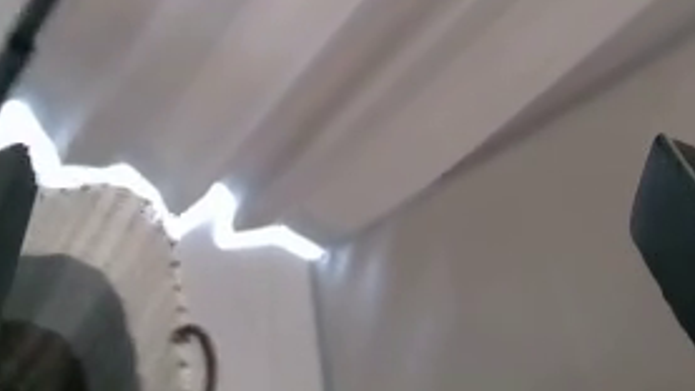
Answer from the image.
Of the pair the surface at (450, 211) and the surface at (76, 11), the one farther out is the surface at (450, 211).
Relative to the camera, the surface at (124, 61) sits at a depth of 1.3 metres.
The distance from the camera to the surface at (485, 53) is 1.4 metres.
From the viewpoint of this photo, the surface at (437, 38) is 1.3 metres away.
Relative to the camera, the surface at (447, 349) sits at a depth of 1.5 metres.
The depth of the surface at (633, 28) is 1.4 metres.
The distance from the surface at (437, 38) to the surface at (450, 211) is 0.4 metres.
